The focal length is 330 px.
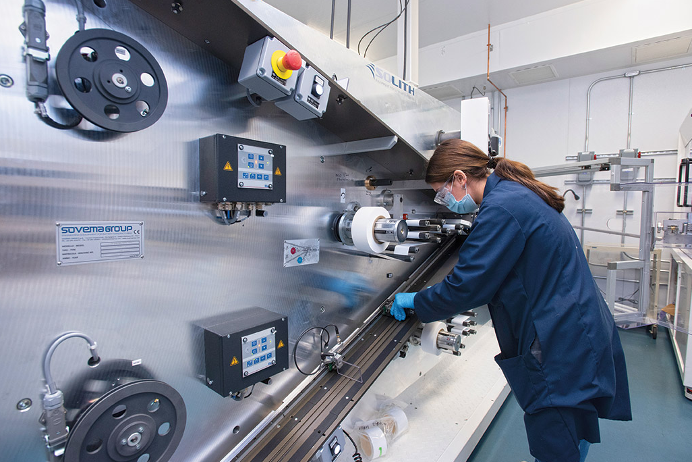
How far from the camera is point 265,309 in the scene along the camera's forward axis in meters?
1.05

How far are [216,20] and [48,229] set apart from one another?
0.58 meters

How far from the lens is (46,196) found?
0.67m

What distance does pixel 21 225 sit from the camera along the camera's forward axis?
64 centimetres

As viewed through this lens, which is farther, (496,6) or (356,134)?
(496,6)

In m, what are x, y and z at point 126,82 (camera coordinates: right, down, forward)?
(-0.47, -0.32, 0.71)

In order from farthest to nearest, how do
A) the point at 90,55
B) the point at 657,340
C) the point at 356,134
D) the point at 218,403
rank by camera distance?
1. the point at 657,340
2. the point at 356,134
3. the point at 218,403
4. the point at 90,55

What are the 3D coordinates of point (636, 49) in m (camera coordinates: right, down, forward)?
(2.57, -1.60, 2.91)

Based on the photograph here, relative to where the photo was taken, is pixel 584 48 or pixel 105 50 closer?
pixel 105 50

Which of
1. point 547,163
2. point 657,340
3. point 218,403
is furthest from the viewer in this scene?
point 547,163

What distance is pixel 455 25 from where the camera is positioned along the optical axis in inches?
133

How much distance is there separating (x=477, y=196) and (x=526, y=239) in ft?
1.03

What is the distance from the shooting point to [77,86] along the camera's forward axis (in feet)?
2.17

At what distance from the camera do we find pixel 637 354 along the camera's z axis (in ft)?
8.82

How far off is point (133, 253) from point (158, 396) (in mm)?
342

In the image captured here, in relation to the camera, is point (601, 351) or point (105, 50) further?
point (601, 351)

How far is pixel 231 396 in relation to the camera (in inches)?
37.2

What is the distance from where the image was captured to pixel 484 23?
10.9 ft

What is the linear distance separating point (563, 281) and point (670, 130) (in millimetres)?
3501

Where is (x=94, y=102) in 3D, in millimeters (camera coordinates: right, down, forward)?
(-507, -259, 676)

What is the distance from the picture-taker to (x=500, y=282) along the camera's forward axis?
102cm

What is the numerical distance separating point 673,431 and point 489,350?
0.97 meters

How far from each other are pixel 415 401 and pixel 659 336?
284 centimetres
